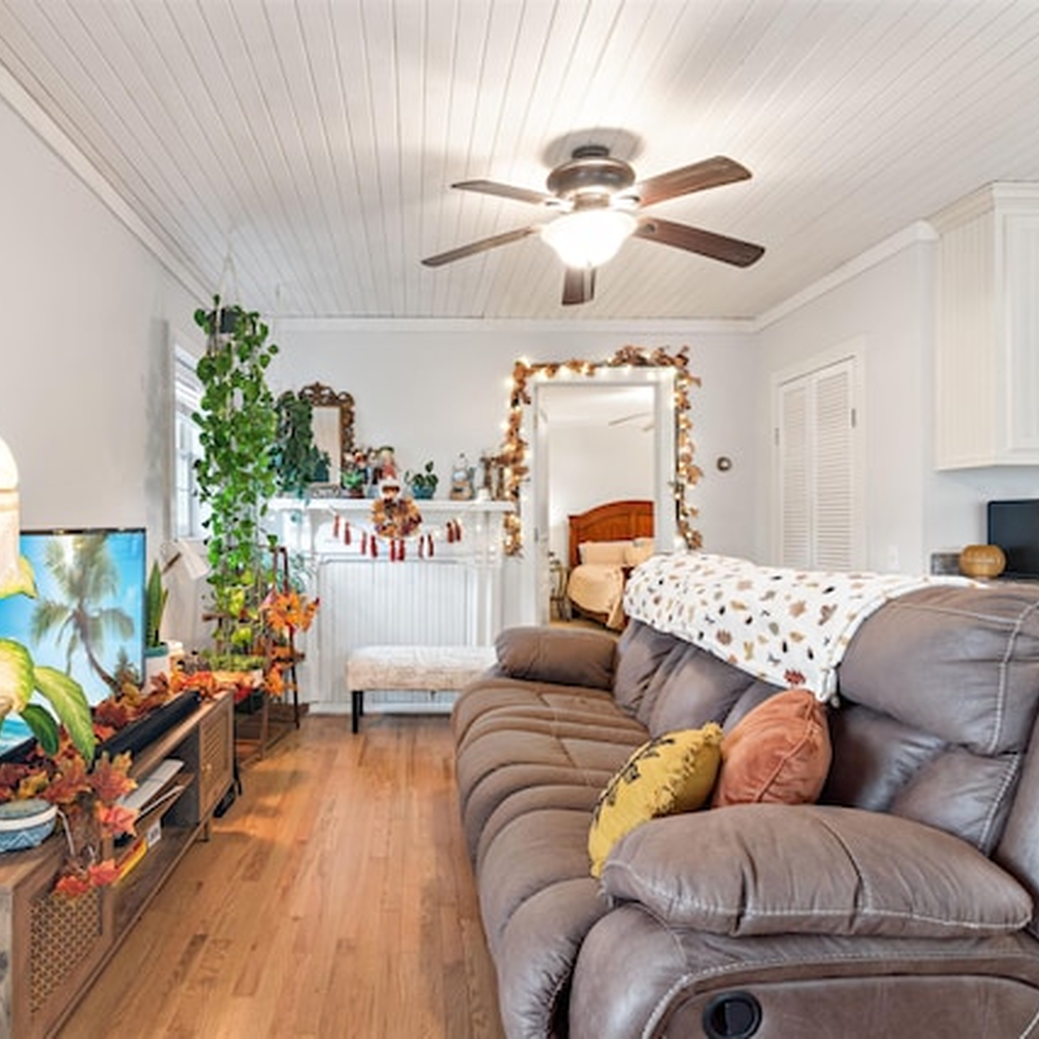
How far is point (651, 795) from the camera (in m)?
1.469
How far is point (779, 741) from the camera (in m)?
1.417
